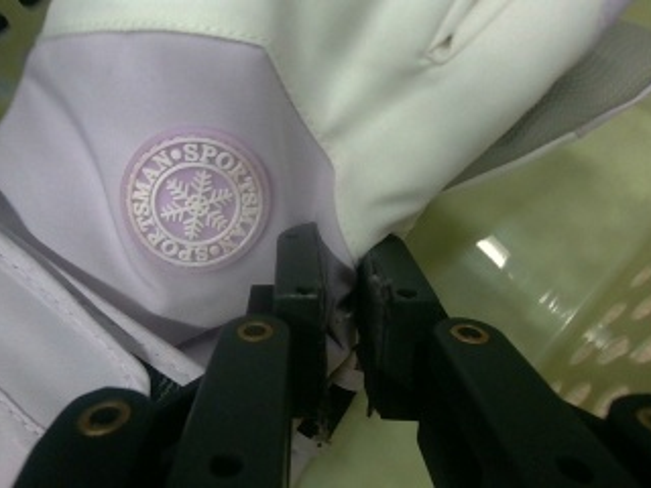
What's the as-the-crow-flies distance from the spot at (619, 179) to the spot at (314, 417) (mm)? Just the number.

146

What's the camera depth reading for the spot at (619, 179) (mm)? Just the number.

164

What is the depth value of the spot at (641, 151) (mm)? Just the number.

166

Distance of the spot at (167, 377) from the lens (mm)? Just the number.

79

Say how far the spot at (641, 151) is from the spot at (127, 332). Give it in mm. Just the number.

180

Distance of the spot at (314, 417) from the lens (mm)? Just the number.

80

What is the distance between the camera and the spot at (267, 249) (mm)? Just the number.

98

